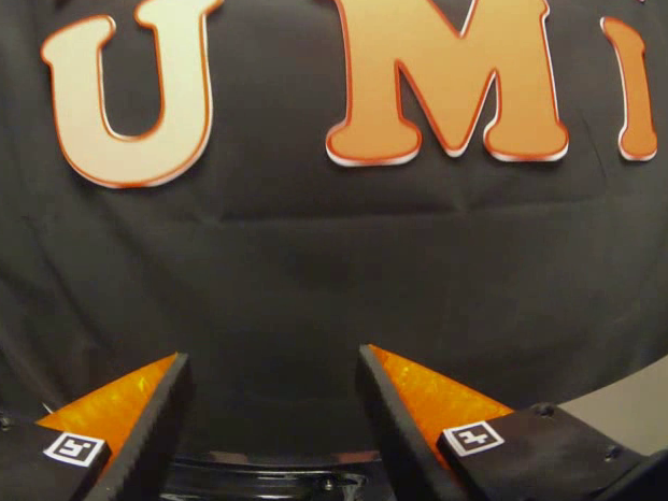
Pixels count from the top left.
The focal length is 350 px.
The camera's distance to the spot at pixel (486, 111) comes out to fifteen inches.
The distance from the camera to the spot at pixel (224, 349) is nineteen inches.
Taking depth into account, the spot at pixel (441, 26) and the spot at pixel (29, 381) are forty-one inches apart.
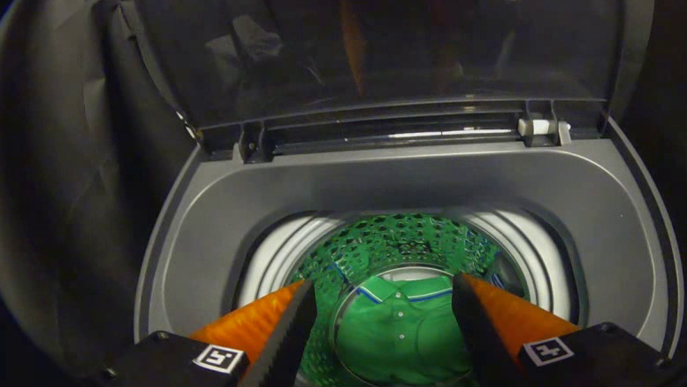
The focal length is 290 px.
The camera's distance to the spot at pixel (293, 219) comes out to nine inches.
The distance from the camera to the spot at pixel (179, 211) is seven inches.
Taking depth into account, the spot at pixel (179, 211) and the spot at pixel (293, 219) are four inches apart.
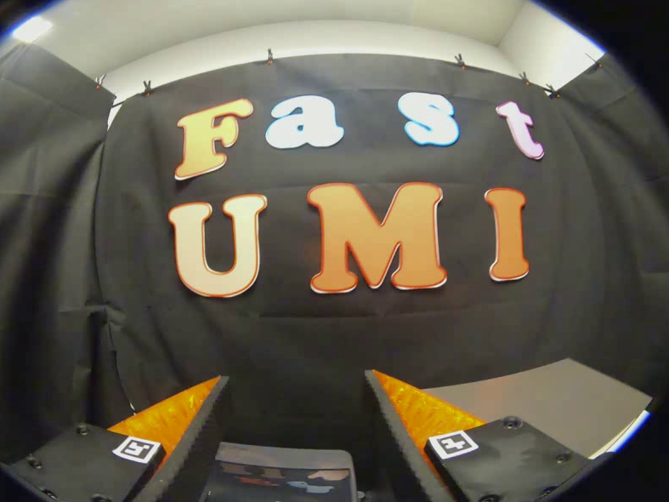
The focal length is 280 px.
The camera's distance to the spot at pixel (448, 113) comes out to twenty-seven inches.
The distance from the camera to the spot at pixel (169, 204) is twenty-seven inches.
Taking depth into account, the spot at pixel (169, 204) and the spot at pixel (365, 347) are twenty-seven inches apart.
